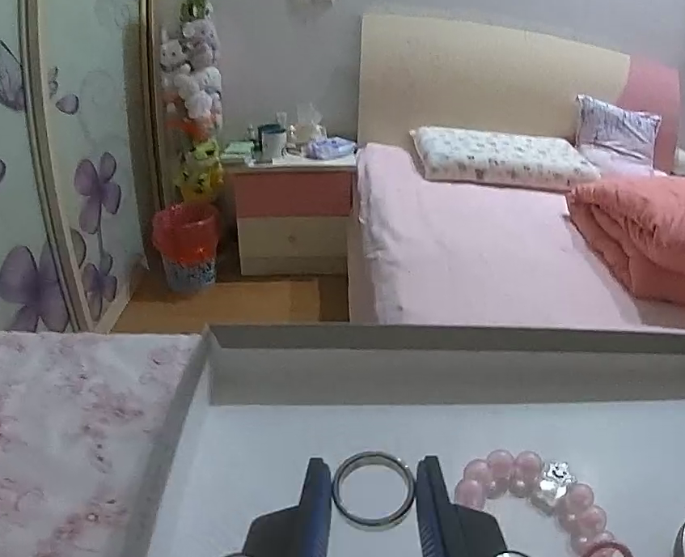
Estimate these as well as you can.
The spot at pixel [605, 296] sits 100.7 cm from the camera.
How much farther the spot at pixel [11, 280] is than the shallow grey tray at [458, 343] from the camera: 83.7 cm.
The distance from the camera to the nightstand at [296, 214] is 184.0 cm.
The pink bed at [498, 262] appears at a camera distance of 111.8 cm.
